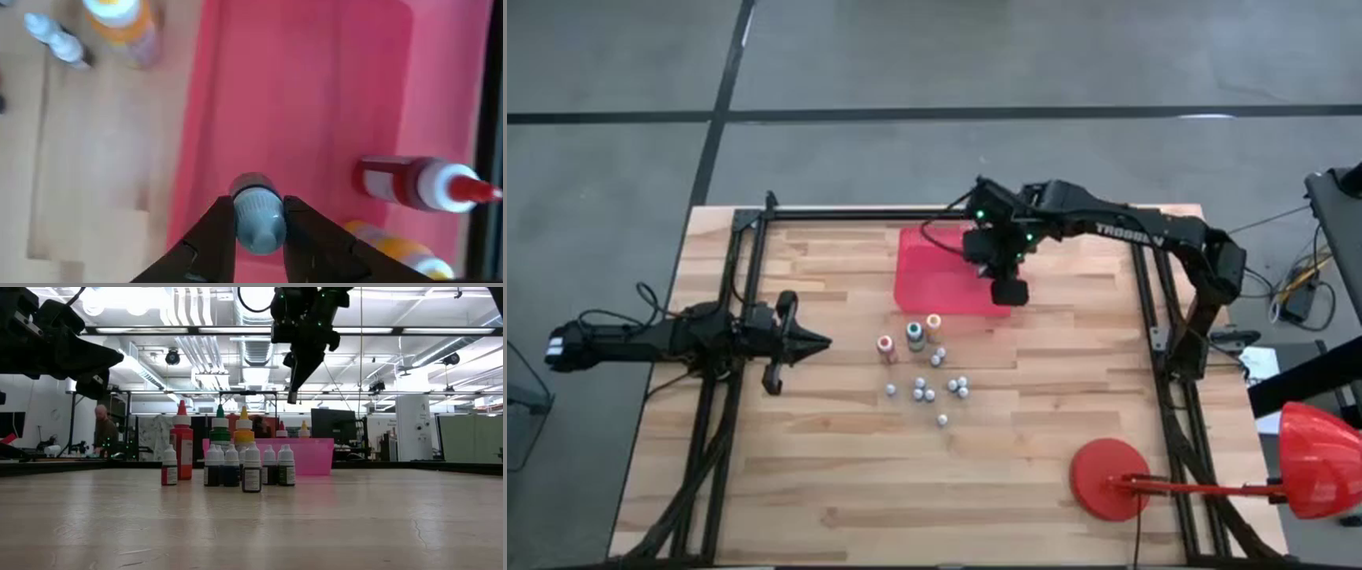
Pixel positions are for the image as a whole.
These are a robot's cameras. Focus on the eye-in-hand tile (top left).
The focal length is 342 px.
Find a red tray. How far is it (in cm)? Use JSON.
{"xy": [319, 86], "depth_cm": 27.9}
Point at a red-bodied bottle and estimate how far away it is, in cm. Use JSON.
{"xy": [418, 183], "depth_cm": 19.9}
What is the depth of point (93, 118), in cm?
26.3
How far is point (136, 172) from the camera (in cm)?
26.6
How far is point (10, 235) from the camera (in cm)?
25.7
